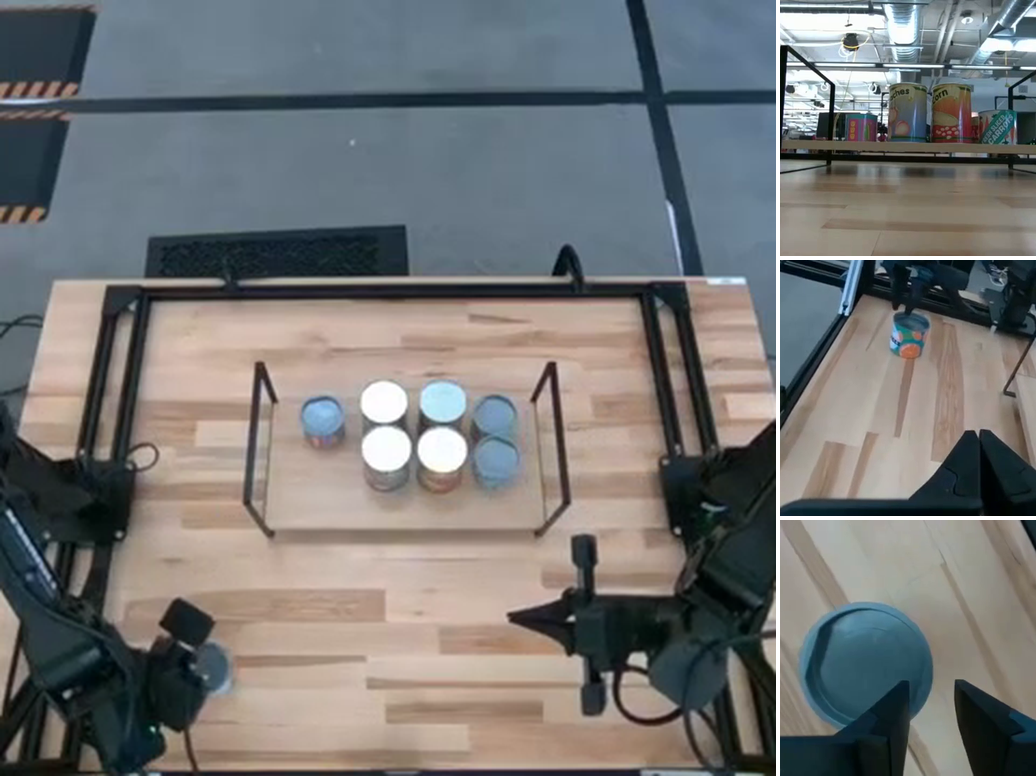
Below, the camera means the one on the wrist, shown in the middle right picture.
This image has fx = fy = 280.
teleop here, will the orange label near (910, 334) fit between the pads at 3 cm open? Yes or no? no
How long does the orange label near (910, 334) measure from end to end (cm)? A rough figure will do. 8
